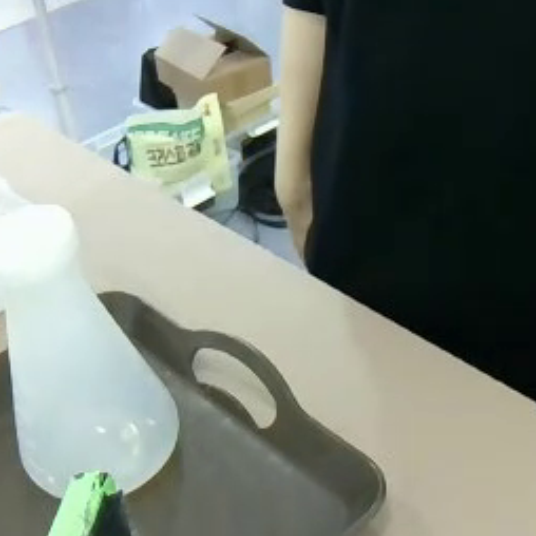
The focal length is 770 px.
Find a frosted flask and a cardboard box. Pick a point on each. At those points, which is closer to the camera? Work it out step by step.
Frosted flask: at (96, 408), depth: about 41.3 cm
Cardboard box: at (222, 62), depth: about 224.0 cm
Depths: 41.3 < 224.0
Closer to the camera: frosted flask
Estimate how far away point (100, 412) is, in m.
0.416
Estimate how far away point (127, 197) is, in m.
0.717
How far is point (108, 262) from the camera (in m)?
0.640
